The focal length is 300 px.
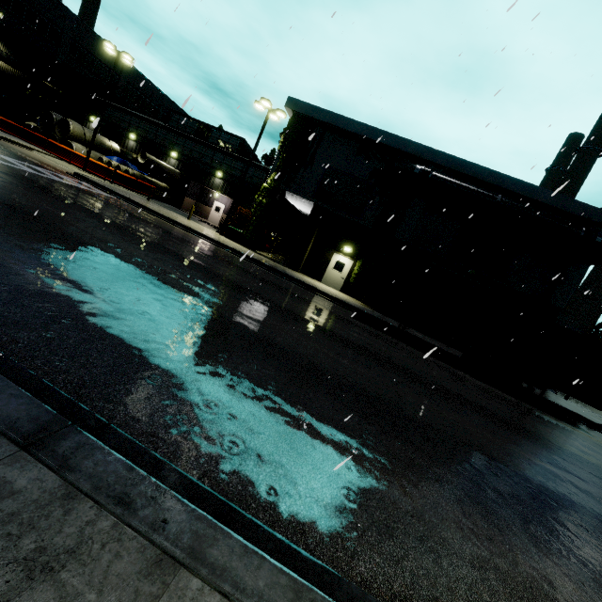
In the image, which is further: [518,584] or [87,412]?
[518,584]

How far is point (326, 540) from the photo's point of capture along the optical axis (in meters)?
2.56

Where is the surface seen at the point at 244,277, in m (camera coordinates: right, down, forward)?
(-2.32, -0.94, 12.28)

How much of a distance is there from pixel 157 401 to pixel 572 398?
1151 inches

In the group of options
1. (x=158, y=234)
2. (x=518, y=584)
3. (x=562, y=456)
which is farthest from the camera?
(x=158, y=234)

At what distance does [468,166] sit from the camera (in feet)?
60.1

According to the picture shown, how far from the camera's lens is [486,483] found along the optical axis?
4.74 metres

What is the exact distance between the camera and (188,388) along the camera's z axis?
3.71 metres

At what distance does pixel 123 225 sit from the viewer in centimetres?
1180

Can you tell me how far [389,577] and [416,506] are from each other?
1153 millimetres

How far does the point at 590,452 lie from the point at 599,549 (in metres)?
7.33

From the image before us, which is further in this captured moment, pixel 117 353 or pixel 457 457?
pixel 457 457

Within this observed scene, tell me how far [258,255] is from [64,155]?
2118 centimetres

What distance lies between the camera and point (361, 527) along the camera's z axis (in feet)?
9.35

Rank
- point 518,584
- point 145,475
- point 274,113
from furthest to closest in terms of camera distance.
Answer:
point 274,113
point 518,584
point 145,475

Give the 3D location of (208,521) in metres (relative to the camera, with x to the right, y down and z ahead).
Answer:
(-0.61, 1.44, 1.97)

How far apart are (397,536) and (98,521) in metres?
2.63

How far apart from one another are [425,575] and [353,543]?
0.70 meters

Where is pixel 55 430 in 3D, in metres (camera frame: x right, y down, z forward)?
(-1.73, 0.91, 2.12)

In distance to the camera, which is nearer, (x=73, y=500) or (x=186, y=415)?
(x=73, y=500)

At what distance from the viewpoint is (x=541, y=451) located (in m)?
7.47

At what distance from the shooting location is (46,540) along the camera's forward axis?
154 centimetres

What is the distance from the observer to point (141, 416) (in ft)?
9.75
